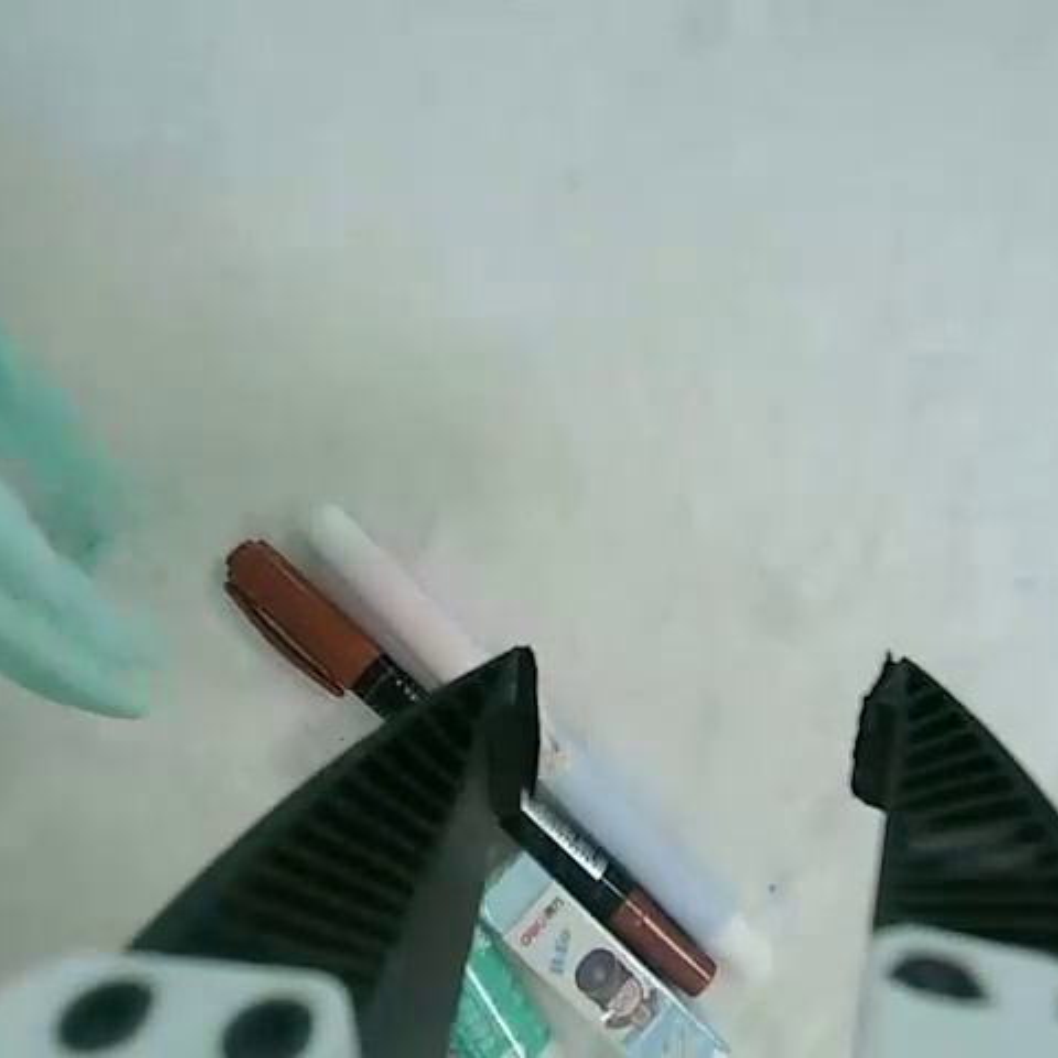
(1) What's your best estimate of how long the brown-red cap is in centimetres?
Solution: 4.1 centimetres
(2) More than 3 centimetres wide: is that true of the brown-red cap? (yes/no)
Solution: no
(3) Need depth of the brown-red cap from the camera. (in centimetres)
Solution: 22.7 centimetres
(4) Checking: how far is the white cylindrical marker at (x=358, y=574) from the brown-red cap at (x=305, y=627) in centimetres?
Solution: 1.7 centimetres
